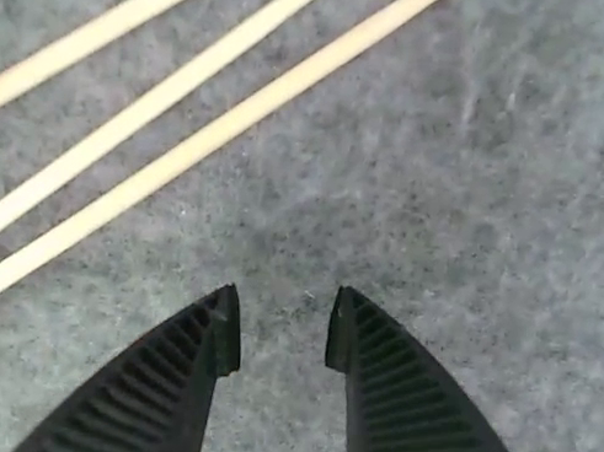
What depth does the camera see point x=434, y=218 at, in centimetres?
14.2
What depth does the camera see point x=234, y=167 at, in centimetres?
13.4
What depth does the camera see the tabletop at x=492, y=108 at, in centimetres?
13.8
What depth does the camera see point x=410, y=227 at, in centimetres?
14.1
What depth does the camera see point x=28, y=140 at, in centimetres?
12.6
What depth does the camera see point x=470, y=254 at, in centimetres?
14.5
